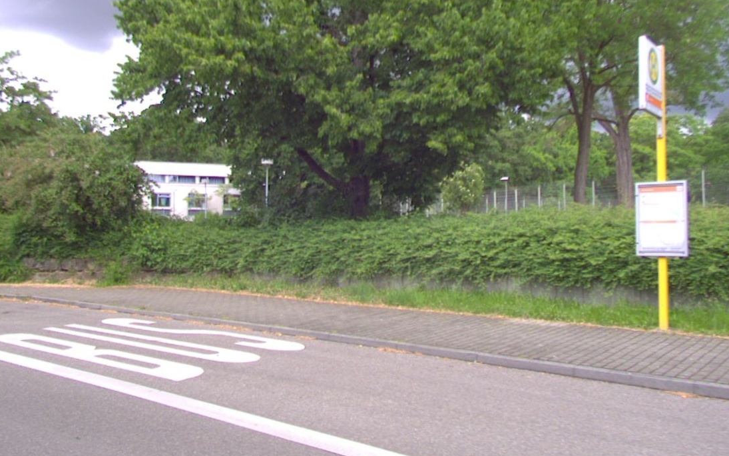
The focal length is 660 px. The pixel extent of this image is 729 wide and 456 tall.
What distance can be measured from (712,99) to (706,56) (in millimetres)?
1168

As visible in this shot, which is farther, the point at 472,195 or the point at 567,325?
the point at 472,195

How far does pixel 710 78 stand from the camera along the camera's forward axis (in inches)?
667

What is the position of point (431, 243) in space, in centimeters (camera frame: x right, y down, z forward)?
(116, 25, 1185)

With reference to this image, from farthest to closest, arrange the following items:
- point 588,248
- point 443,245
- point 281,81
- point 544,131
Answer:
point 544,131 > point 281,81 > point 443,245 > point 588,248

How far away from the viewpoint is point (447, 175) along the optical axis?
1512cm

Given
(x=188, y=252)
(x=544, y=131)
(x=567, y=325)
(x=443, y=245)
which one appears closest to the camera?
(x=567, y=325)

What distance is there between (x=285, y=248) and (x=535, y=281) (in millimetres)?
5359

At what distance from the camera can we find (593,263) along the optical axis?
1010 centimetres

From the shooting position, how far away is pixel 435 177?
50.8 ft

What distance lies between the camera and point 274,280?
13.9 metres

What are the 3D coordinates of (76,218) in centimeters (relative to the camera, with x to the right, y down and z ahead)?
(-677, -22, 1519)

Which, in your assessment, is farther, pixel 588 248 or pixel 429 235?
pixel 429 235

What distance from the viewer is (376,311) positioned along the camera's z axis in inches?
390

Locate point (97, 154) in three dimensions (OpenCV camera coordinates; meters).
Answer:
(-6.37, -1.70, 15.37)

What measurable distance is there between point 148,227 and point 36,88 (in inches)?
1852

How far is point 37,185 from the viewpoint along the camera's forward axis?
14879mm

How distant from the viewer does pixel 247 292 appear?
12683 mm

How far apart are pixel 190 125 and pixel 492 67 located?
718cm

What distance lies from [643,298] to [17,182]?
12612 millimetres

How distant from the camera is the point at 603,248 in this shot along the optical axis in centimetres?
1020

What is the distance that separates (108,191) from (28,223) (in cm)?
220

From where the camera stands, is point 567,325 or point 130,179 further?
point 130,179
